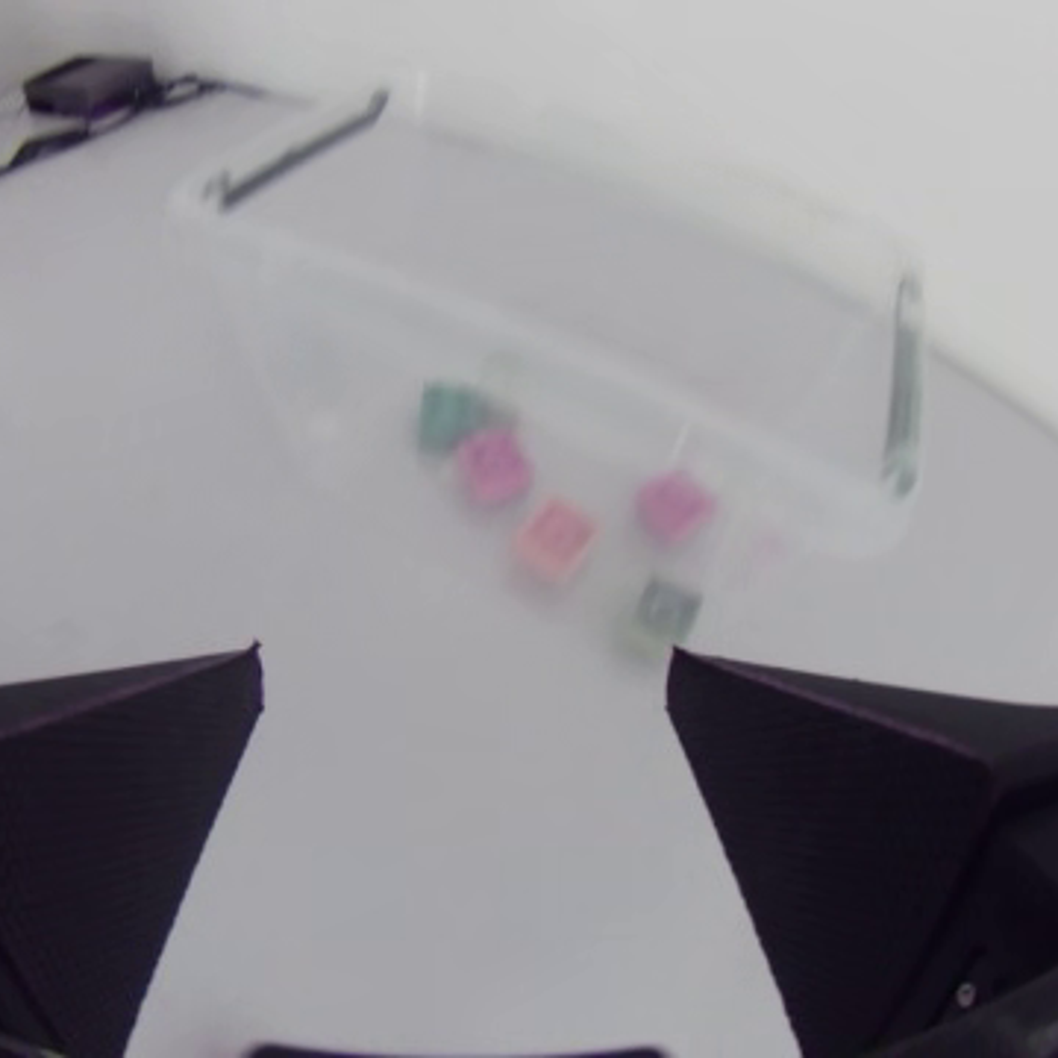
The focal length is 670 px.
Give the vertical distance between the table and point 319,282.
172 mm.
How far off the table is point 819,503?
172 mm.
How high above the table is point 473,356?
168 mm.
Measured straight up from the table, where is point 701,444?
173 mm.
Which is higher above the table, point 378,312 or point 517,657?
Point 378,312.
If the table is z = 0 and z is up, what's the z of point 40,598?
0 mm.
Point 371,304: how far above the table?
171 mm.
